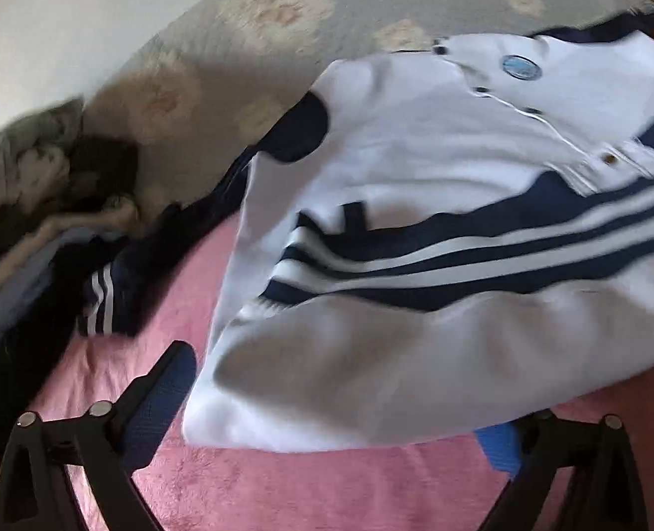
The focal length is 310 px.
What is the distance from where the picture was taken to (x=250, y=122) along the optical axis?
0.491 m

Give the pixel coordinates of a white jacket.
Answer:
(444, 164)

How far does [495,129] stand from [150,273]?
0.362 m

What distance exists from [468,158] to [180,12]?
24.15 inches

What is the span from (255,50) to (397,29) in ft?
0.826

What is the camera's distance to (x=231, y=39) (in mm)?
432

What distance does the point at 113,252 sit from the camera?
0.423 m

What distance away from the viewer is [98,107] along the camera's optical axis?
48.3 centimetres

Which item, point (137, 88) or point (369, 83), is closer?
point (369, 83)

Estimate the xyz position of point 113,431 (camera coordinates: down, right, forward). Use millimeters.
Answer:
(43, -54, 56)

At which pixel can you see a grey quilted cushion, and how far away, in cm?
(320, 0), 38.8 cm

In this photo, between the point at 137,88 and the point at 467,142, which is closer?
the point at 467,142

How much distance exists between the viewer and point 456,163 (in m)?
0.180

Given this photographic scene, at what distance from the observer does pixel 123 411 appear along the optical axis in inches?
2.43

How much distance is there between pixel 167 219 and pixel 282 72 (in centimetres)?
32.7

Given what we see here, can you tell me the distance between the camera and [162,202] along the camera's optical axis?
1.792 ft

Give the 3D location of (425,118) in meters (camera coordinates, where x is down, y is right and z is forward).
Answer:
(-0.140, 0.095, 0.259)

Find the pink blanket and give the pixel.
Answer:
(320, 497)

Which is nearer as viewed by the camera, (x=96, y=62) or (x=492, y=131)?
(x=492, y=131)

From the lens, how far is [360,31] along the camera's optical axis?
410 mm
